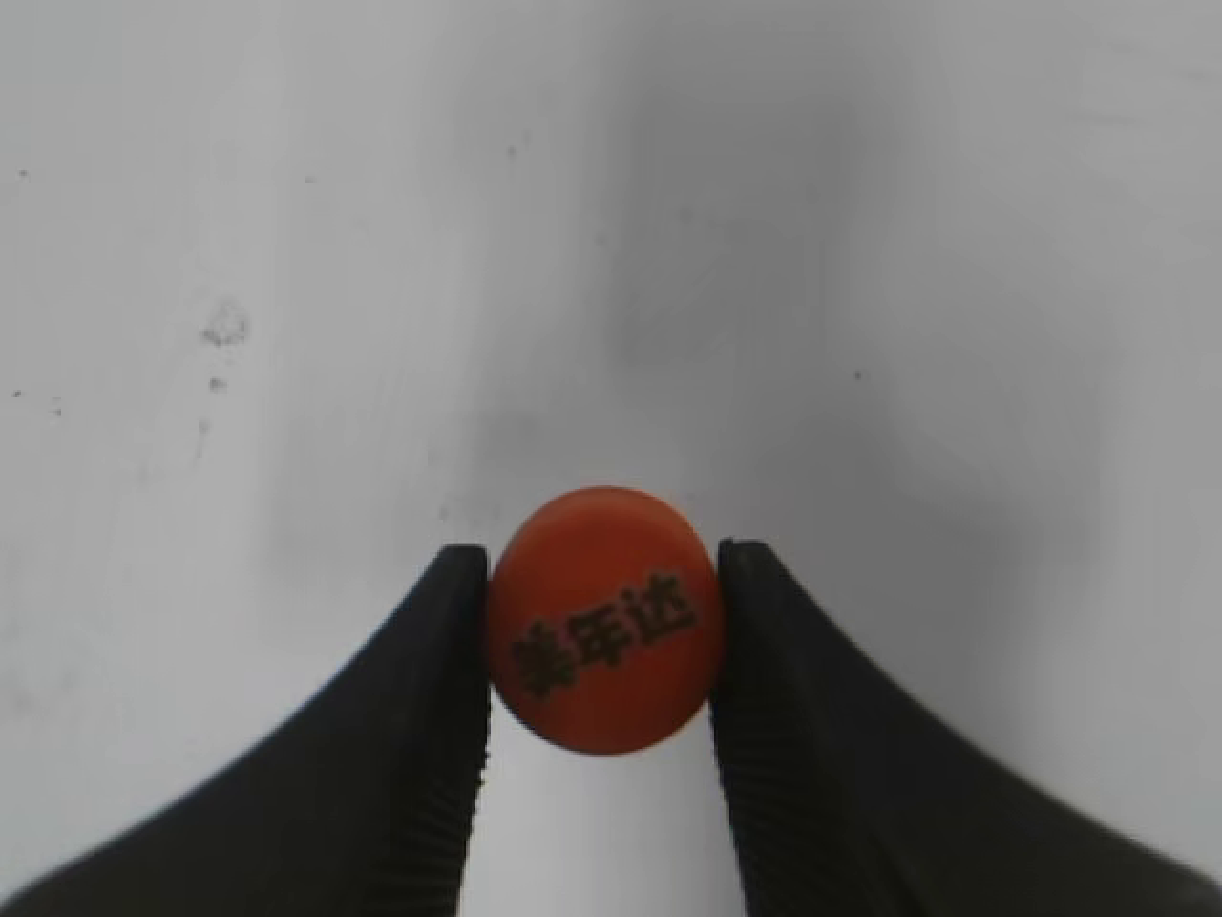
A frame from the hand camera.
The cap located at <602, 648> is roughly 1.1 inches across.
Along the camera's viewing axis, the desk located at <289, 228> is 6.3 inches out.
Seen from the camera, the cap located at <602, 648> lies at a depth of 4.2 inches.
